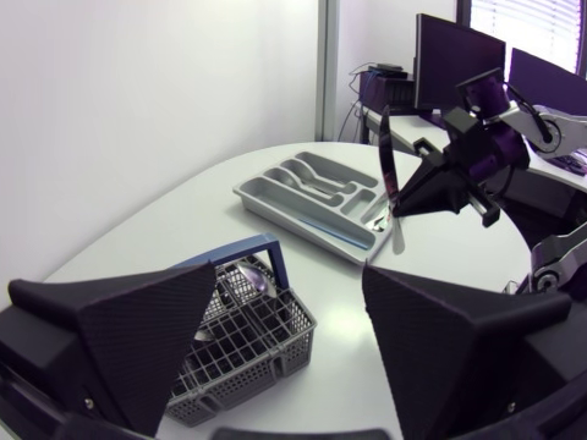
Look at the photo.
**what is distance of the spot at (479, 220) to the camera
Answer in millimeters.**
621 millimeters

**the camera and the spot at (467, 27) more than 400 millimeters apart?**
yes

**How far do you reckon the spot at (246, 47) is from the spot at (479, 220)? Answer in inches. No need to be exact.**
36 inches

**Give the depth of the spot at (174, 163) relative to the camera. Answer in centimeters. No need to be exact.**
76 centimeters

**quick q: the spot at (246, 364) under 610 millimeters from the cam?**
yes

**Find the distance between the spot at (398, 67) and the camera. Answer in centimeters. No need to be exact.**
121 centimeters

